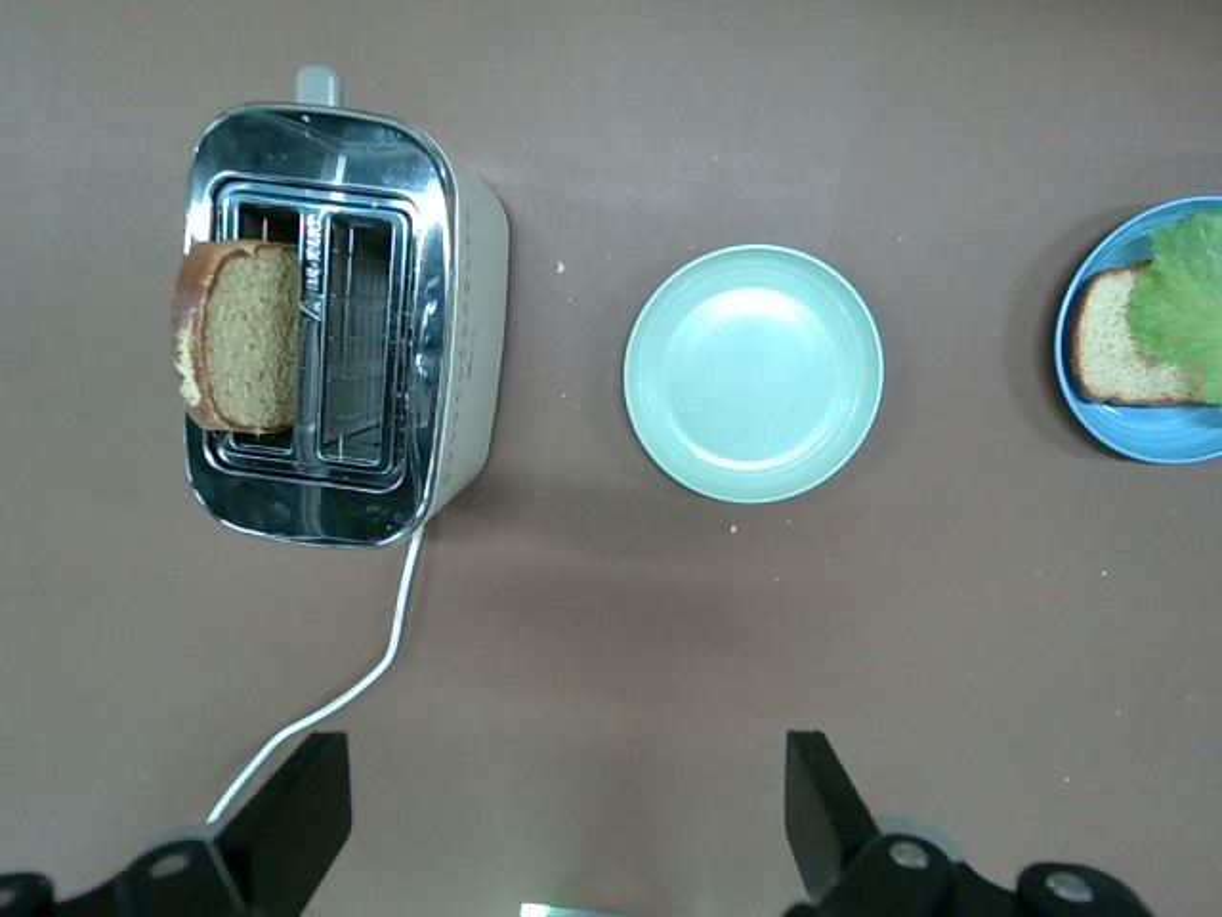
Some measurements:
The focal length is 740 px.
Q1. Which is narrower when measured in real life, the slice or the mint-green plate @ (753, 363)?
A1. The slice

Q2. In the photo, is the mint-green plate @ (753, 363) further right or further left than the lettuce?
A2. Left

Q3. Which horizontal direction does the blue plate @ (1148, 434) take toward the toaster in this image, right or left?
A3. Left

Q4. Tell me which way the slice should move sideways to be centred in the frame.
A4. Right

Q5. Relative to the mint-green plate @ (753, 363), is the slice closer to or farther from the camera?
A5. Closer

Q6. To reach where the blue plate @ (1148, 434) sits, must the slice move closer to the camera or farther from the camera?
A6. Farther

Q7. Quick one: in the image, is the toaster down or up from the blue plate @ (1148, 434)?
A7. Up

